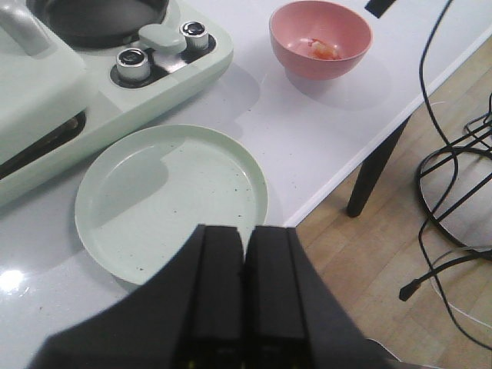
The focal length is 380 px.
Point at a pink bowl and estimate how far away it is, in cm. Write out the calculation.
Position in the image: (320, 38)
Endpoints: (270, 39), (371, 39)
Size in pixels = 371 - 270 = 101 px
Physical size ≈ 13.3 cm
Depth = focal length · physical size / size in pixels = 380 · 13.3 / 101 = 50.0 cm
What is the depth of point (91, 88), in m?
0.340
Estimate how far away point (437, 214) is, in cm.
135.4
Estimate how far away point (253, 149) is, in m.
0.440
